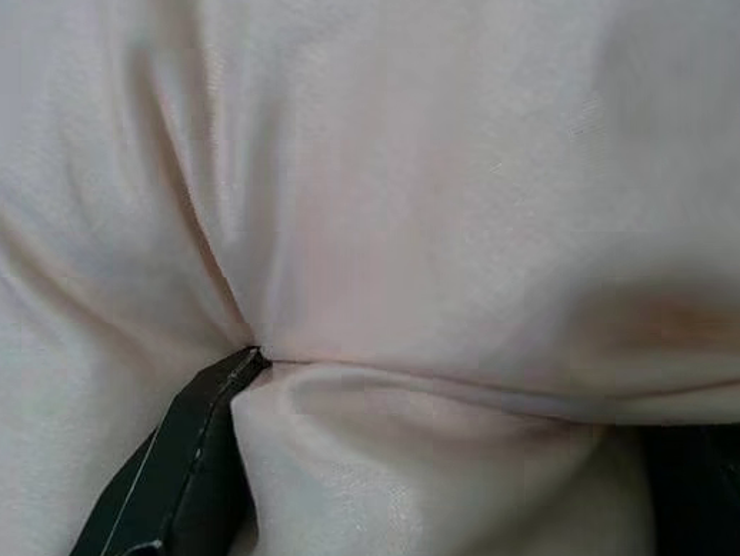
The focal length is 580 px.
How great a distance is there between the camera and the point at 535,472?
73 mm

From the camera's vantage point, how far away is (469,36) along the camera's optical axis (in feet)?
0.227

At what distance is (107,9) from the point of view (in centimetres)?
8.5

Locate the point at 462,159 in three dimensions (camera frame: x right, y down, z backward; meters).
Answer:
(0.011, -0.014, -0.068)

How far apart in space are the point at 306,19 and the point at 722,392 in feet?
0.236

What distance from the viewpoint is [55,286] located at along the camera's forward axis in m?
0.098

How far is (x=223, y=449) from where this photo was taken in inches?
2.98

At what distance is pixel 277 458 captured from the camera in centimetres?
7.5

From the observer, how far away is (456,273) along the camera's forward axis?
0.209 ft

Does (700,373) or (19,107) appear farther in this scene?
(19,107)

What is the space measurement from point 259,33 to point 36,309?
5.9 centimetres

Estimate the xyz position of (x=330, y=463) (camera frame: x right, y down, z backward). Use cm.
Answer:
(-0.5, 2.4, -7.4)

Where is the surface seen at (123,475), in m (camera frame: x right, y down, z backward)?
(-0.031, 0.024, -0.072)

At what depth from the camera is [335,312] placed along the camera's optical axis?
74 mm

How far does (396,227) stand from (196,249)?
0.123ft

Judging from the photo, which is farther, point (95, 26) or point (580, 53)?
point (95, 26)

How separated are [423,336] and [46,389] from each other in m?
0.067

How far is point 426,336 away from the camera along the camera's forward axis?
0.218ft

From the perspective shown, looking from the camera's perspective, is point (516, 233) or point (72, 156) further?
point (72, 156)

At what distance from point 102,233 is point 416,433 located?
0.194ft

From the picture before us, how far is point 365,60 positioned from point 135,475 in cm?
6.0
